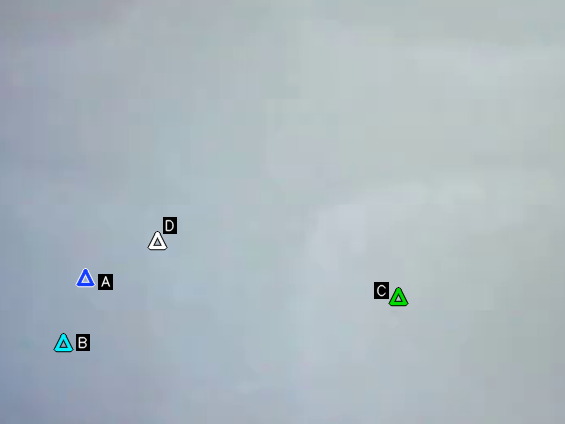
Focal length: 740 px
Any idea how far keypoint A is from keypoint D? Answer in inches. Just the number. 1.0
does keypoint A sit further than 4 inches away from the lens yes
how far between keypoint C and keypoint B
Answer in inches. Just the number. 3.9
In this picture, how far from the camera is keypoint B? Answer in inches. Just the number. 9.2
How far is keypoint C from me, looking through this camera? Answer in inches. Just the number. 8.2
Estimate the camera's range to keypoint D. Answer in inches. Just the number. 8.8
